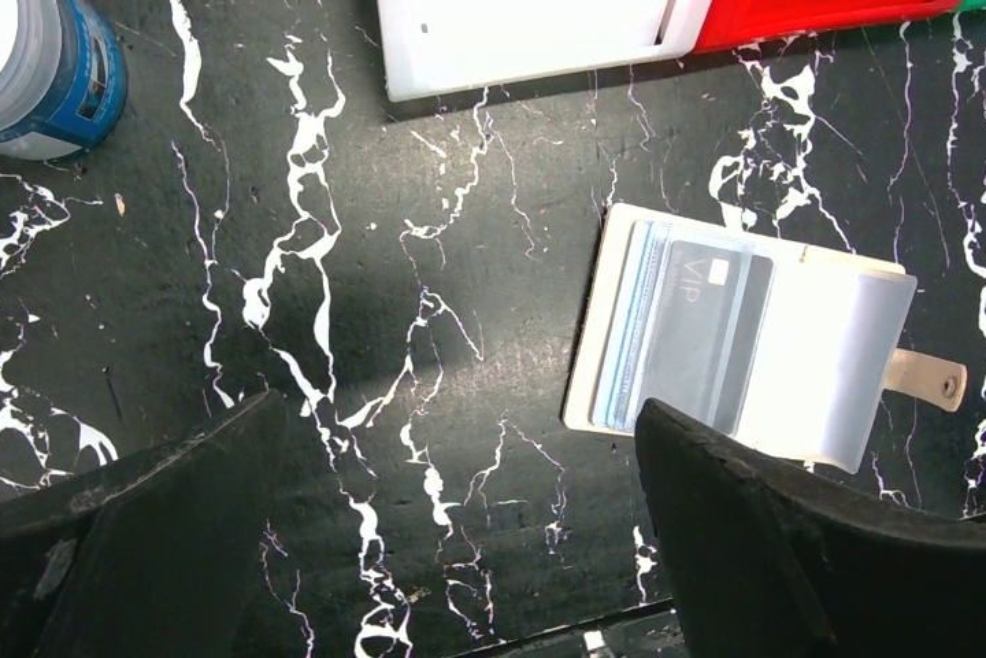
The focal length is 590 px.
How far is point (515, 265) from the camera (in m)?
0.26
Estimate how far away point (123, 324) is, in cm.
23.7
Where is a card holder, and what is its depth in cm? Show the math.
Pixel: (856, 383)
Edges: (586, 313), (963, 394)
Span in pixels = sqrt((963 - 586)^2 + (394 - 313)^2) = 386 px
True span: about 16.8 cm
Distance from the camera = focal length * true span / span in pixels = 590 * 16.8 / 386 = 25.7 cm
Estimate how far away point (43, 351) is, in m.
0.23
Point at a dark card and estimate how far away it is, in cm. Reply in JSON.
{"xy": [704, 329], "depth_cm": 26.9}
